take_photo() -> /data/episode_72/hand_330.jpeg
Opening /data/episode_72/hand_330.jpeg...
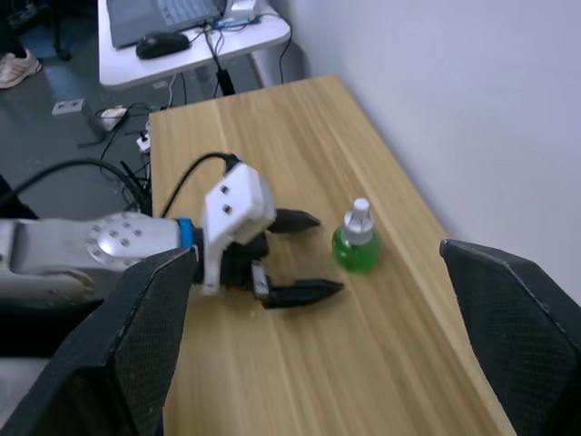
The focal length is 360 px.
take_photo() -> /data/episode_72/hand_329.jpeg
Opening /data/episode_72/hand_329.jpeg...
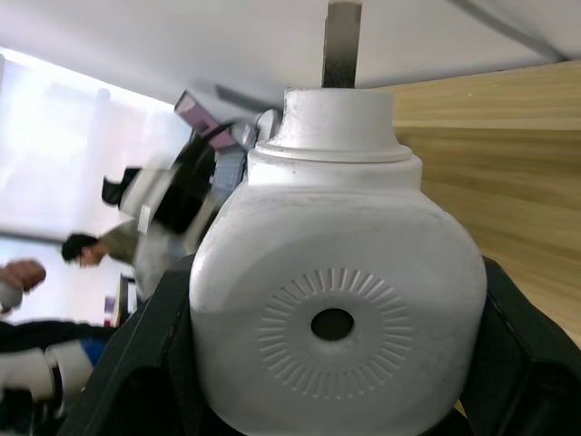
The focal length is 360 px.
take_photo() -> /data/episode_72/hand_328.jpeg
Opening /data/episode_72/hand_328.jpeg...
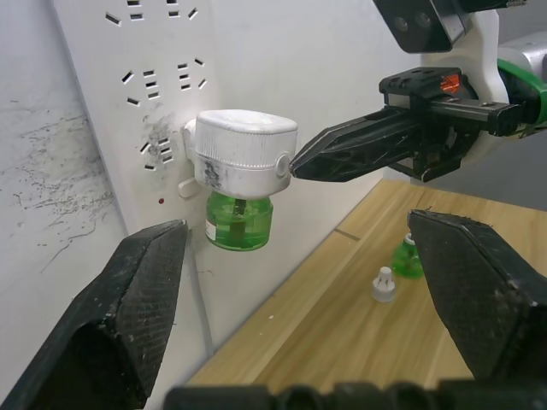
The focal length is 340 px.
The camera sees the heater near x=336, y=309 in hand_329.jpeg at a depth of 6.8 cm.
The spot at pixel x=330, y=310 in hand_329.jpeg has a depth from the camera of 6.9 cm.
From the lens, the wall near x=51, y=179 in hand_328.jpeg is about 19.3 cm away.
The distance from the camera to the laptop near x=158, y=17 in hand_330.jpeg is 80.1 cm.
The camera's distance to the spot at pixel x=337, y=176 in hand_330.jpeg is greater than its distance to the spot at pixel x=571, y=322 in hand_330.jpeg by 36.3 cm.
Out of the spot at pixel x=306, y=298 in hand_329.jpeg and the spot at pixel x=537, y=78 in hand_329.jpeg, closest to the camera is the spot at pixel x=306, y=298 in hand_329.jpeg.
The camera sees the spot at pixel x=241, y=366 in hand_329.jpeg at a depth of 6.8 cm.
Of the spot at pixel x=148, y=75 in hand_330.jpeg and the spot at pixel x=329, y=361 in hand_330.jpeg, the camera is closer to the spot at pixel x=329, y=361 in hand_330.jpeg.
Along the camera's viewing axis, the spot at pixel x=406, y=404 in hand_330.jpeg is 27.2 cm out.
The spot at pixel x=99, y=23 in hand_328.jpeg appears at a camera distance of 17.9 cm.
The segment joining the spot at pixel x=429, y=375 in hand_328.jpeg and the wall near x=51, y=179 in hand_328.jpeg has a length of 36.1 cm.
